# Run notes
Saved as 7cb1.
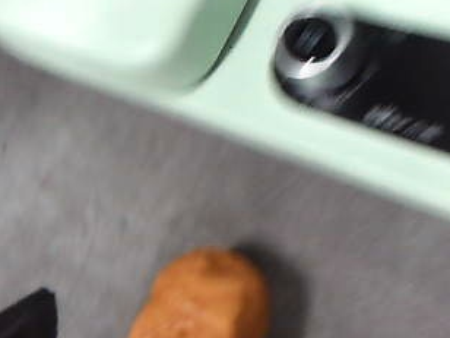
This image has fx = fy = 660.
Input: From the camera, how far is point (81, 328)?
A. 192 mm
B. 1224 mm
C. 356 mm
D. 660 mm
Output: C.
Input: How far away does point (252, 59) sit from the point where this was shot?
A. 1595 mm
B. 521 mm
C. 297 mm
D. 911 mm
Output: C.
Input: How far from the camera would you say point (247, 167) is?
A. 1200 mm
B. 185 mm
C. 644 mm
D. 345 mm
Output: D.
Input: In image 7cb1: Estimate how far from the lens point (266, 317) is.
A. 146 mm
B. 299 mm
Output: B.
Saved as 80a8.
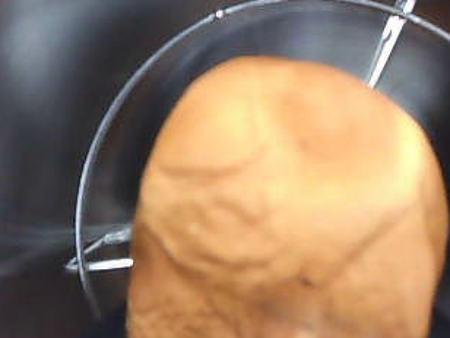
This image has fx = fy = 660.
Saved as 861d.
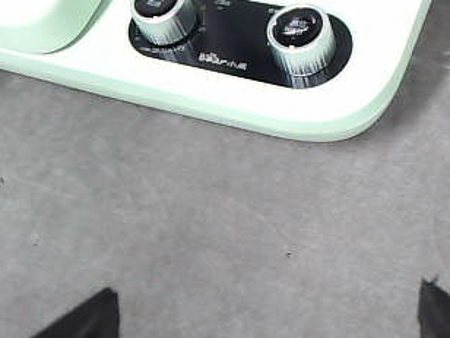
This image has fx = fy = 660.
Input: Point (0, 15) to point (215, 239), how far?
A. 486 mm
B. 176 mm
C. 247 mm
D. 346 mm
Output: B.
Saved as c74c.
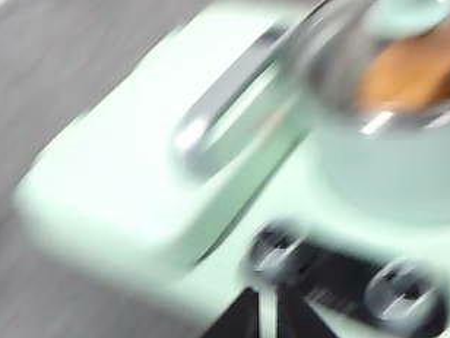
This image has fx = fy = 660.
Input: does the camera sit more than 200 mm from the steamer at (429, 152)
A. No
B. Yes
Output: B.
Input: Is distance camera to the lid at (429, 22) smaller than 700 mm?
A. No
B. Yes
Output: B.
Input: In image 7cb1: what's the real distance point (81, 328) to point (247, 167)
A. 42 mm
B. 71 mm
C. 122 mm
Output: C.
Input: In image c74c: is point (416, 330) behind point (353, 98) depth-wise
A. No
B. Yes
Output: A.
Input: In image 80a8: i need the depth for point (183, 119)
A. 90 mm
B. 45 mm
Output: A.
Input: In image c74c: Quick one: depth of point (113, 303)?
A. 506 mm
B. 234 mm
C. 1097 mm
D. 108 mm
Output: A.
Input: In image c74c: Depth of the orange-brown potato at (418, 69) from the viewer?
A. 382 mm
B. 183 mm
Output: A.
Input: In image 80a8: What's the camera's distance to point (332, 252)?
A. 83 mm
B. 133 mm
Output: A.
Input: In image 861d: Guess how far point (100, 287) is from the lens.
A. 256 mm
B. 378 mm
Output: B.
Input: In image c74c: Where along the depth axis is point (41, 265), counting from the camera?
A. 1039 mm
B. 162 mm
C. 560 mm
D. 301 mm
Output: C.
